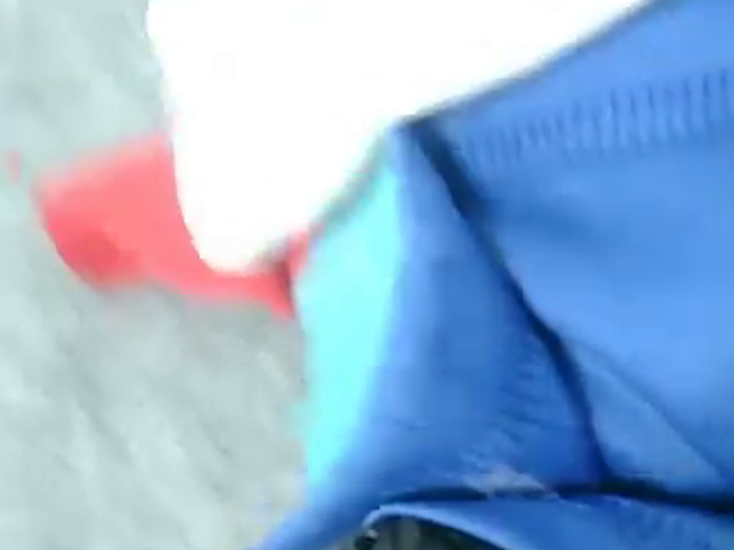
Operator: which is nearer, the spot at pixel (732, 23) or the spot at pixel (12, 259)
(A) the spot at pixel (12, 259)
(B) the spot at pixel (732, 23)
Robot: B
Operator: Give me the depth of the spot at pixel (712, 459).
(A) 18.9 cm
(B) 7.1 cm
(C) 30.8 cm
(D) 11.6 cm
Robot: D
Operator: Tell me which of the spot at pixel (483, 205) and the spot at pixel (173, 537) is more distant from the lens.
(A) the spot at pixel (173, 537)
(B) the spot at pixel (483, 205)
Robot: A
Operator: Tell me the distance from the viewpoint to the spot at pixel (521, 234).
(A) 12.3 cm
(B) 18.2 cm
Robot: A
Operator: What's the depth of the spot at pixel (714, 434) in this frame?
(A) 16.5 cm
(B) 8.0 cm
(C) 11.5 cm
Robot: C
